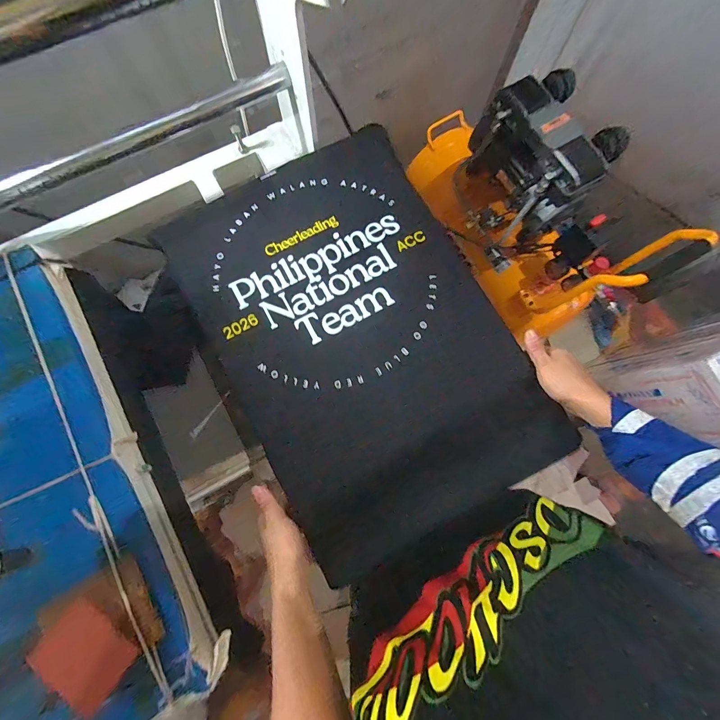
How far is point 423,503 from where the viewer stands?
1.564ft

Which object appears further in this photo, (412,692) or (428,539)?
(428,539)

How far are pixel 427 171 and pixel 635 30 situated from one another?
57.5 cm

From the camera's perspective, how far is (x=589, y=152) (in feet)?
2.27

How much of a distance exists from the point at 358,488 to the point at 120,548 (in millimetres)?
287

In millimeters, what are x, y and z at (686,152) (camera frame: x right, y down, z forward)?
(1054, -669, 1115)

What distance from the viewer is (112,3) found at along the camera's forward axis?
0.47 meters

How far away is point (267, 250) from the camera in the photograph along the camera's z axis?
0.53 meters

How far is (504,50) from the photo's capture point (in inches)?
40.70

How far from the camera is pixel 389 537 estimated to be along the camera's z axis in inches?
18.10

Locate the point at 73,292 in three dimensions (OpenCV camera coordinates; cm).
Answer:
(-43.0, -10.2, 52.0)

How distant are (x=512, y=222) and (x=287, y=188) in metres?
0.59

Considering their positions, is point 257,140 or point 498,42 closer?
point 257,140

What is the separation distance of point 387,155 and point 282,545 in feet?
1.96

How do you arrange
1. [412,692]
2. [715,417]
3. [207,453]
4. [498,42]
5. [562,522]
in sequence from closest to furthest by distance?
[412,692]
[562,522]
[207,453]
[715,417]
[498,42]

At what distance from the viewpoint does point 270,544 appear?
43.0 centimetres

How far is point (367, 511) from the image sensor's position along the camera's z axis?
0.47m

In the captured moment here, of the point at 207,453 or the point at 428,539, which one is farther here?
the point at 207,453

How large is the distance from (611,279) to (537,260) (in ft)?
0.83

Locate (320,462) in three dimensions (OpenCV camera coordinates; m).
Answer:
(-0.055, 0.142, 0.479)

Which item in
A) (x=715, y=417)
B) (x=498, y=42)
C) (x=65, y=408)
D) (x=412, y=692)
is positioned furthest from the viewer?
(x=498, y=42)

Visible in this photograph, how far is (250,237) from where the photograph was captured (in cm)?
53.9

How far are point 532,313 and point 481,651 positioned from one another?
84.5cm
